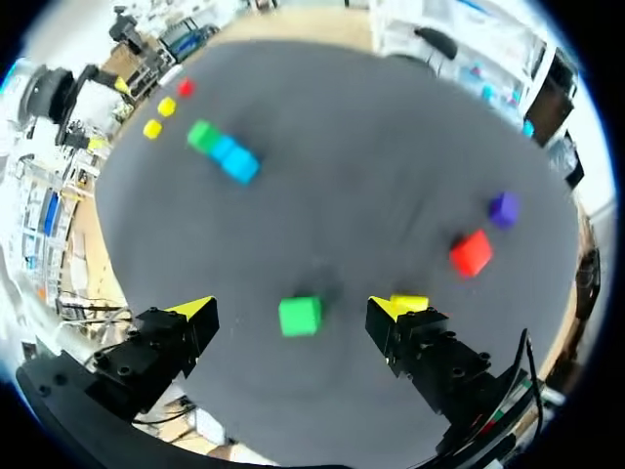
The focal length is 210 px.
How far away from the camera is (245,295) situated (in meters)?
0.217

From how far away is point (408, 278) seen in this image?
0.587ft

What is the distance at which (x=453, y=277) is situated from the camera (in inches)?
6.51

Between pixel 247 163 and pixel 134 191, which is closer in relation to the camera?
pixel 247 163

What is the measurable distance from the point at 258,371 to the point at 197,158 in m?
0.317

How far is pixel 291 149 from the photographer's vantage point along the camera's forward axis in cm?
25.0

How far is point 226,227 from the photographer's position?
245 mm

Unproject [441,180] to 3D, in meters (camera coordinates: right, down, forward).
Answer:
(0.165, -0.054, 0.192)

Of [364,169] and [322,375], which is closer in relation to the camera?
[322,375]

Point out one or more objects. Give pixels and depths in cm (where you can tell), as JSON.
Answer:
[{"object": "loose green cube", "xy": [300, 316], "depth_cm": 16.7}, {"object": "yellow cube", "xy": [410, 302]}, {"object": "purple cube", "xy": [503, 208]}, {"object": "red cube", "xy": [471, 253], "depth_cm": 14.0}]

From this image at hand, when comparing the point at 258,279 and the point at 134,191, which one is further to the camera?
the point at 134,191

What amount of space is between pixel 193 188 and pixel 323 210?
197 mm

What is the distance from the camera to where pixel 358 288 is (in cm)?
19.0

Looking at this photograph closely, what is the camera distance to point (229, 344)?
207mm

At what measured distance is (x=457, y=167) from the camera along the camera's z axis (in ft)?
0.622

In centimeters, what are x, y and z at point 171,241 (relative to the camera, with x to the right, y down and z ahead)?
(-18.9, 2.2, 26.5)

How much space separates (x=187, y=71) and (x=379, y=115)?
1.990 feet

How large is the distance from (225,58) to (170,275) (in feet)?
1.816
